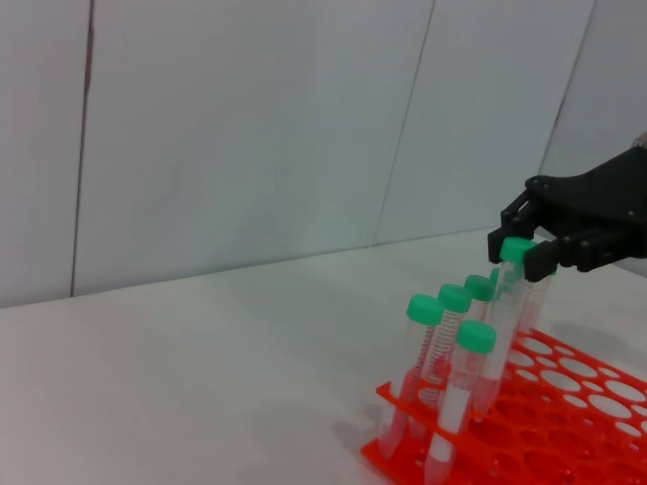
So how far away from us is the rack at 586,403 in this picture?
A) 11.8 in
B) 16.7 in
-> B
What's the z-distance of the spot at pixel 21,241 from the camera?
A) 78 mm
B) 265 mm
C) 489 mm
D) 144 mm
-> C
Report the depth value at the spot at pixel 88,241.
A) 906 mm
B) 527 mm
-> B
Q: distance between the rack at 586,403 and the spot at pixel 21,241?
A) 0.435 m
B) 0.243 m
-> A
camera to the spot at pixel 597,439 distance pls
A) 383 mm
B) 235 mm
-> A
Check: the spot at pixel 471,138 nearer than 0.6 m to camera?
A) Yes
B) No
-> B
